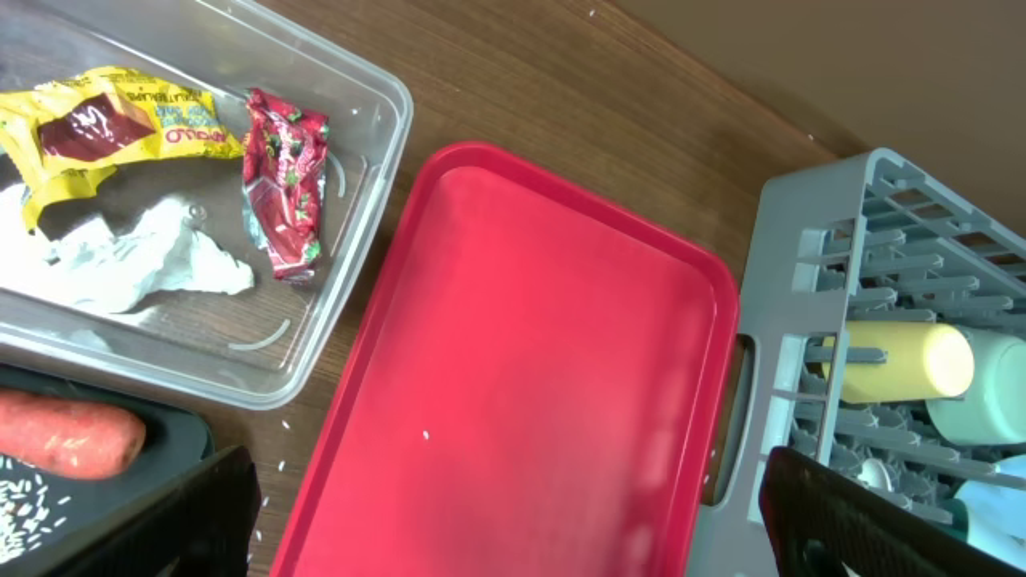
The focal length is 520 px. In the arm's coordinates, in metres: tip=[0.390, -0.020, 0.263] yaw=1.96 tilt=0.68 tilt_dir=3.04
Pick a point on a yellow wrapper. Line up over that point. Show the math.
Yellow wrapper: pixel (105, 119)
Where the gripper would land: (362, 389)
Offset right in the image ≈ -0.142 m
Offset up in the image ≈ 0.141 m
Image right, in the arm's axes = (cos(yaw), sin(yaw)) = (cos(1.96), sin(1.96)) = (-0.379, 0.925)
Image up, in the arm's axes = (-sin(yaw), cos(yaw)) = (-0.925, -0.379)
Move = offset right × image right + offset up × image up = -0.142 × (-0.379, 0.925) + 0.141 × (-0.925, -0.379) = (-0.077, -0.185) m
New position = tip + move = (0.390, -0.020) + (-0.077, -0.185) = (0.313, -0.205) m
Distance to move = √((-0.077)² + (-0.185)²) = 0.200 m
Lined up to begin with (within 0.02 m)? 0.200 ≥ 0.02, so no
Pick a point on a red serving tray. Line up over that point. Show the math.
Red serving tray: pixel (510, 455)
Where the gripper would land: (362, 389)
Offset right in the image ≈ 0.108 m
Offset up in the image ≈ -0.048 m
Image right, in the arm's axes = (cos(yaw), sin(yaw)) = (cos(1.96), sin(1.96)) = (-0.379, 0.925)
Image up, in the arm's axes = (-sin(yaw), cos(yaw)) = (-0.925, -0.379)
Move = offset right × image right + offset up × image up = 0.108 × (-0.379, 0.925) + (-0.048) × (-0.925, -0.379) = (0.003, 0.118) m
New position = tip + move = (0.390, -0.020) + (0.003, 0.118) = (0.393, 0.098) m
Distance to move = √(0.003² + 0.118²) = 0.118 m
Lined up to begin with (within 0.02 m)? 0.118 ≥ 0.02, so no
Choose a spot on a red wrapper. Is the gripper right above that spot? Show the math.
Red wrapper: pixel (286, 138)
Where the gripper would land: (362, 389)
Offset right in the image ≈ -0.057 m
Offset up in the image ≈ 0.159 m
Image right, in the arm's axes = (cos(yaw), sin(yaw)) = (cos(1.96), sin(1.96)) = (-0.379, 0.925)
Image up, in the arm's axes = (-sin(yaw), cos(yaw)) = (-0.925, -0.379)
Move = offset right × image right + offset up × image up = -0.057 × (-0.379, 0.925) + 0.159 × (-0.925, -0.379) = (-0.125, -0.113) m
New position = tip + move = (0.390, -0.020) + (-0.125, -0.113) = (0.265, -0.133) m
Distance to move = √((-0.125)² + (-0.113)²) = 0.169 m
Lined up (within 0.02 m)? 0.169 ≥ 0.02, so no
